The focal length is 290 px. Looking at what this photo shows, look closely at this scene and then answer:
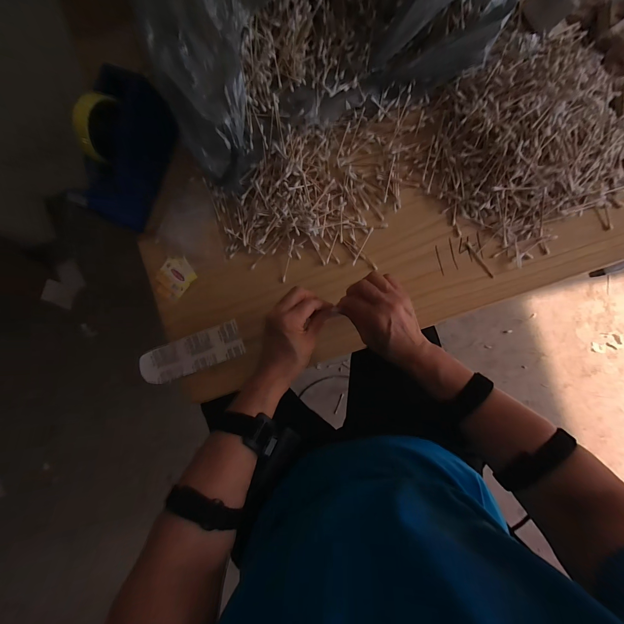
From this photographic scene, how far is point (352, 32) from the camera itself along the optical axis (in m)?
0.435

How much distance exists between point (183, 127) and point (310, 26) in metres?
0.231

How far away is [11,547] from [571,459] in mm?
1690

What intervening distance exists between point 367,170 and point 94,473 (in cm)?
149.5

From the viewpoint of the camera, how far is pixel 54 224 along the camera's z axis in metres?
0.897

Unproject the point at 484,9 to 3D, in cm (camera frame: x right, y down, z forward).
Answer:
(22.8, -39.9, 38.1)

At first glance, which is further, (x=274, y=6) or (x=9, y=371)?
(x=9, y=371)

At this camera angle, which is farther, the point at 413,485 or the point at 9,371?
the point at 9,371

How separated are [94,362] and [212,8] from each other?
122.5 cm

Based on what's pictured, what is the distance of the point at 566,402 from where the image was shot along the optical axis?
2.905 feet

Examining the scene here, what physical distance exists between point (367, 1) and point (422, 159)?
23.2cm

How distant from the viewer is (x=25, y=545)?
1.061 meters

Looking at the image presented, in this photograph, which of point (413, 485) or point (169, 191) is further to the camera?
point (169, 191)

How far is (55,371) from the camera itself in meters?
1.152

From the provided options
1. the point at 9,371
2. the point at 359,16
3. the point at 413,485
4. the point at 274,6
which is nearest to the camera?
the point at 413,485

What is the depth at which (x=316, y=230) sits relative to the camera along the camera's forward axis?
45.1 centimetres

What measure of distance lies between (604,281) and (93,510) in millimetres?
2032

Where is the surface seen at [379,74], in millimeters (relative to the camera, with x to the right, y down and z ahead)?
(101, -357, 434)

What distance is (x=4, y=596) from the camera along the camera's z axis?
1049 millimetres

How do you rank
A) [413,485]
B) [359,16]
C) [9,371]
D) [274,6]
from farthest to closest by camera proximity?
[9,371] > [359,16] > [274,6] > [413,485]

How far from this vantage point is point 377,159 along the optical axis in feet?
1.511

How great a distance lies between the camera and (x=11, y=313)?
3.127 ft

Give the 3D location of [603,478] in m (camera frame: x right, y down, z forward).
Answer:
(0.242, 0.138, 0.240)
